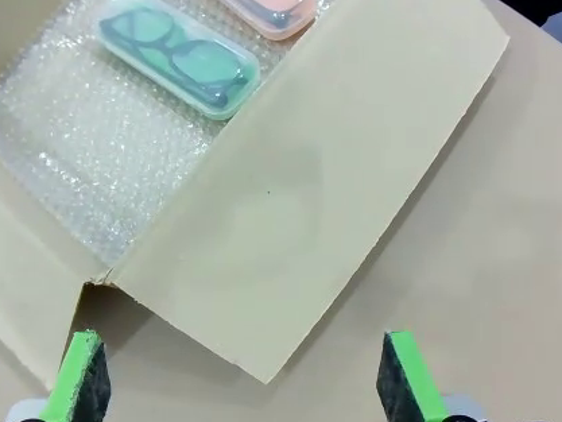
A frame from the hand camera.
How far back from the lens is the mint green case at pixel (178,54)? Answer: Approximately 375 millimeters
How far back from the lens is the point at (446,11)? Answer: Approximately 337 millimeters
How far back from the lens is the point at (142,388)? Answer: Approximately 349 millimeters
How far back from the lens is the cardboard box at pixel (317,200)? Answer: Approximately 312 millimeters
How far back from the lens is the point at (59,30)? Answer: Approximately 405 millimeters
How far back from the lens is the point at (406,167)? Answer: Approximately 333 millimeters
